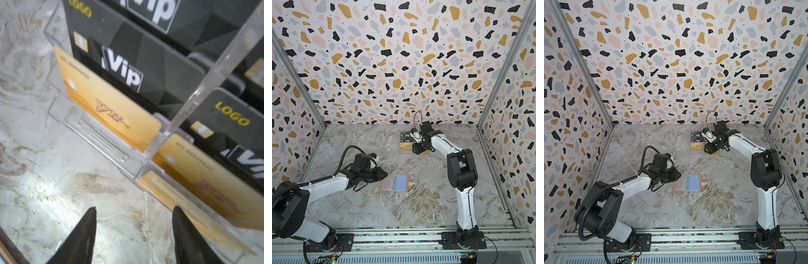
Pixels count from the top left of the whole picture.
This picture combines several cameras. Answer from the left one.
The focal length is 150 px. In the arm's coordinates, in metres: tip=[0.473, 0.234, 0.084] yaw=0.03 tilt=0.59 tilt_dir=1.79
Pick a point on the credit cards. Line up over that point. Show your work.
Credit cards: pixel (109, 102)
Going straight down, the gripper lands at: (140, 189)
Offset right in the image ≈ -0.017 m
Offset up in the image ≈ 0.070 m
Image right, in the arm's axes = (cos(yaw), sin(yaw)) = (cos(0.03), sin(0.03)) = (1.000, 0.030)
Image up, in the arm's axes = (-sin(yaw), cos(yaw)) = (-0.030, 1.000)
Move = offset right * image right + offset up * image up = -0.017 * (1.000, 0.030) + 0.070 * (-0.030, 1.000) = (-0.019, 0.069) m
Goal = tip + move = (0.473, 0.234) + (-0.019, 0.069) = (0.454, 0.303) m
Distance to move = sqrt((-0.019)^2 + 0.069^2) = 0.072 m
Already lined up (within 0.02 m)? 0.072 >= 0.02, so no
